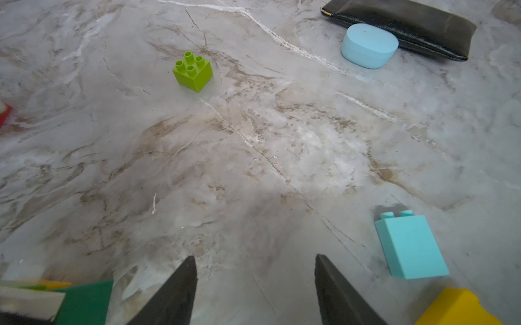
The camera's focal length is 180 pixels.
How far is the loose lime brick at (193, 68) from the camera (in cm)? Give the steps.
Real span: about 3.6 cm
Edge pixels: (186, 86), (199, 56)
Span in the image = sqrt((199 - 186)^2 + (86 - 56)^2) = 33 px
Distance = focal length * real span / span in the image = 180 * 3.6 / 33 = 19.6 cm
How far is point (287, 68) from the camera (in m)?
0.231
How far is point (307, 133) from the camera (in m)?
0.193
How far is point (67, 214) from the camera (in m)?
0.165
